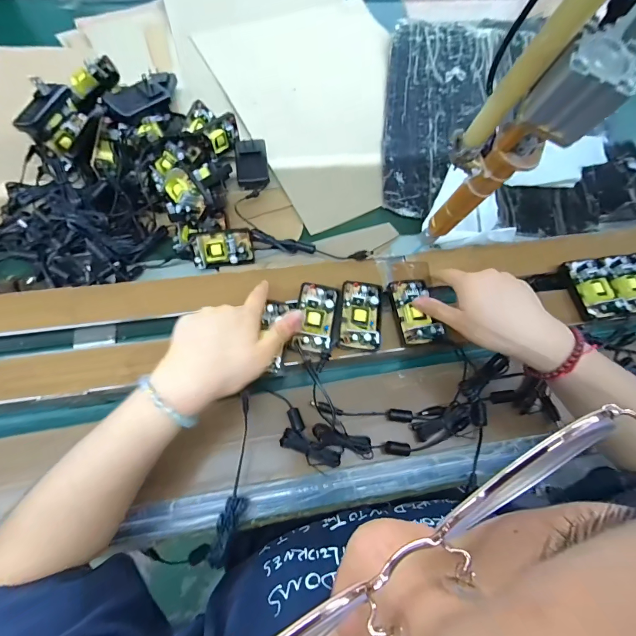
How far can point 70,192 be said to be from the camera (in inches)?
17.57

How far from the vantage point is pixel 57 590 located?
0.769 feet

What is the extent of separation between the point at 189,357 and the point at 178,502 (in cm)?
18.1

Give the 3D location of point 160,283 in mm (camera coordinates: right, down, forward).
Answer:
(-199, -43, 427)

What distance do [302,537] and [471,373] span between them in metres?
0.28

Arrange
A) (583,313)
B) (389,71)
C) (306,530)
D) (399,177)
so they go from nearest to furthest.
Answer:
(306,530) < (583,313) < (399,177) < (389,71)

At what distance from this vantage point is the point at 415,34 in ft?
2.17

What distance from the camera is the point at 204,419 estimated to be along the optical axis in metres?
0.49

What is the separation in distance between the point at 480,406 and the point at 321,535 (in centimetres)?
23.6

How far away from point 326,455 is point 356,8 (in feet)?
2.84

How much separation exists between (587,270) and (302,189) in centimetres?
40.3

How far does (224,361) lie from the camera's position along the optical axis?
28.2 cm

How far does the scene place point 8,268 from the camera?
444mm

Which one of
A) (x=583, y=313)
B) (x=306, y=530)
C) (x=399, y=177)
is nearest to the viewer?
(x=306, y=530)

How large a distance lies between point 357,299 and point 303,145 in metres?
0.33

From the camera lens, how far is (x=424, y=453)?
385mm

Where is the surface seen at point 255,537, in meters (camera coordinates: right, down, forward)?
(-0.086, 0.303, 0.466)

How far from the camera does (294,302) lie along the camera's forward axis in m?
0.39

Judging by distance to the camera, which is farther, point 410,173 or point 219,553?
point 410,173

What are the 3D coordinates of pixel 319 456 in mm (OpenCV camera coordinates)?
(1, 157, 380)

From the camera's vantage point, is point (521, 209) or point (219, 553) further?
point (521, 209)

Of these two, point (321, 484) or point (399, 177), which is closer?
point (321, 484)

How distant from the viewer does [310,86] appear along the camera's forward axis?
597 mm
